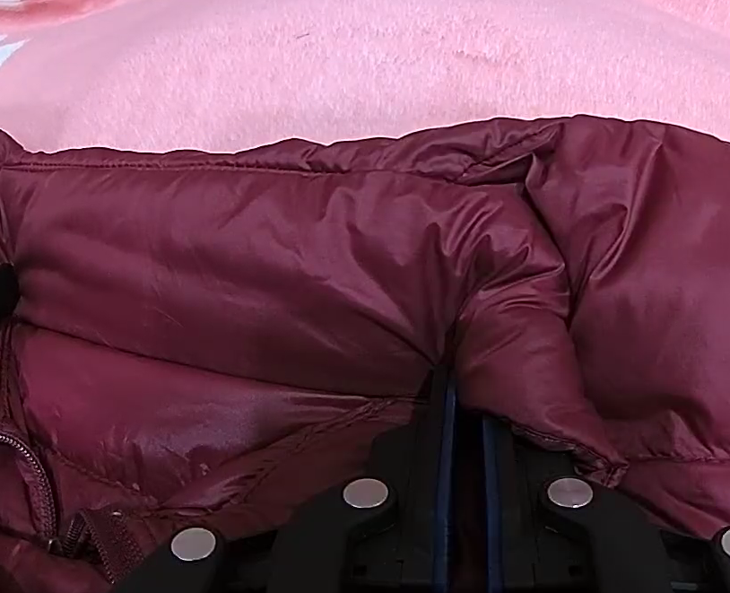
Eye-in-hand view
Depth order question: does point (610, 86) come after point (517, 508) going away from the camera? Yes.
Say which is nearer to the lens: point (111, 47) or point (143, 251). point (143, 251)
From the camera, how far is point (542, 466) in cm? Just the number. 8.6
